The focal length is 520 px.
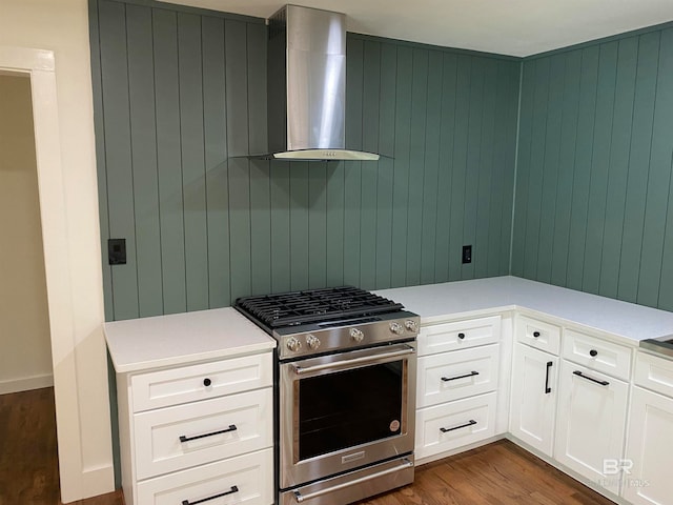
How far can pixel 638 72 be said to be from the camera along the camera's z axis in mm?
2770

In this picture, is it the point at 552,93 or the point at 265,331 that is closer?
the point at 265,331

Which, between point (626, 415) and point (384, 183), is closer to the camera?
point (626, 415)

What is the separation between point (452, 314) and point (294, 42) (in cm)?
151

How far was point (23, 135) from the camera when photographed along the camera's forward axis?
3410 millimetres

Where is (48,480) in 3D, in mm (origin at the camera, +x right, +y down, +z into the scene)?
(-1426, 1129, 2600)

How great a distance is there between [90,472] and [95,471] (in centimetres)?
2

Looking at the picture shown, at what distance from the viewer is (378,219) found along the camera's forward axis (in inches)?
122

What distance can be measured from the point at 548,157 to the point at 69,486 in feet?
10.5

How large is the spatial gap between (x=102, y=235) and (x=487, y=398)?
2133mm

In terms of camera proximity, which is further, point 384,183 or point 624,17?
point 384,183

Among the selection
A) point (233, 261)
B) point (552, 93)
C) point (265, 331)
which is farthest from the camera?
point (552, 93)

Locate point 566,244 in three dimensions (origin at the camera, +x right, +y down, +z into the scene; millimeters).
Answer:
(1416, -49, 3232)

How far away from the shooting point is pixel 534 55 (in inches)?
130

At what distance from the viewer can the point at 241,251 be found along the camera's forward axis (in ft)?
8.88

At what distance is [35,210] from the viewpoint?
11.5 ft

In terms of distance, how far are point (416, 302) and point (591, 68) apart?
5.50 feet

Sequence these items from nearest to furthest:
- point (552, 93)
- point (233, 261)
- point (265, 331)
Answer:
point (265, 331)
point (233, 261)
point (552, 93)

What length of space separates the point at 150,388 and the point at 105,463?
0.85 meters

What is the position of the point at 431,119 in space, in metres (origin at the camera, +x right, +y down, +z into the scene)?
(0.58, -0.81, 3.18)

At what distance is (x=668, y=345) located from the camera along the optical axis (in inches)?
83.6

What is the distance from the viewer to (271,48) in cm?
256

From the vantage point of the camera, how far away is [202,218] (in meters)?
2.60
